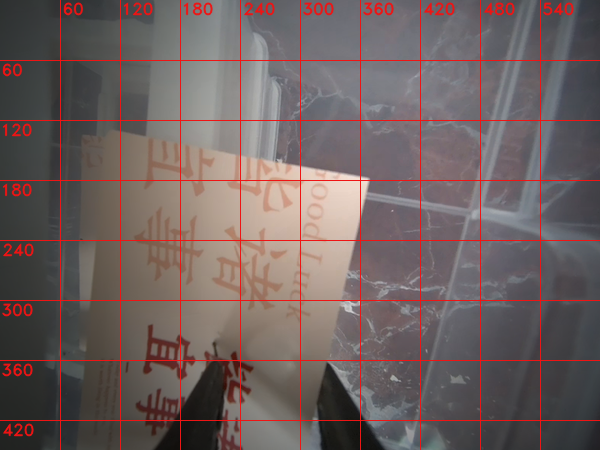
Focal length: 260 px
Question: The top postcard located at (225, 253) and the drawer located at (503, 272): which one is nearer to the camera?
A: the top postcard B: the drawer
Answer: A

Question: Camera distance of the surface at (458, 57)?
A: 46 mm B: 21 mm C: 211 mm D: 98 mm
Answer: C

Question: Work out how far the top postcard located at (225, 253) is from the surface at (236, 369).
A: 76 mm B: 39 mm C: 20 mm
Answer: B

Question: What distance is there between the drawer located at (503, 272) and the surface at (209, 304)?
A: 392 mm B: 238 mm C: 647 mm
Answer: B

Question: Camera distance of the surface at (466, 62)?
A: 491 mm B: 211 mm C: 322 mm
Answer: B

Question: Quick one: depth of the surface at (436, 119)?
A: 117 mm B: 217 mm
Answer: B

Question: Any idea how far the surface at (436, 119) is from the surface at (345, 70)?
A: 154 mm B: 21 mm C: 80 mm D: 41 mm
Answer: C

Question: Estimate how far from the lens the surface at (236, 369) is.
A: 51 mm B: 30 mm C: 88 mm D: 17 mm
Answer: C

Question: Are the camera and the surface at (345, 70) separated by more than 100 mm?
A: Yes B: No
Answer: A

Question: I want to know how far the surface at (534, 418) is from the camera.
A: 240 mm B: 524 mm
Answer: A

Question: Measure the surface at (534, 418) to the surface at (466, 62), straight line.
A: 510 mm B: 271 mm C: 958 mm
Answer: B

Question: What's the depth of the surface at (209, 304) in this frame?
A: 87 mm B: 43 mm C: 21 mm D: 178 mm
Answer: A

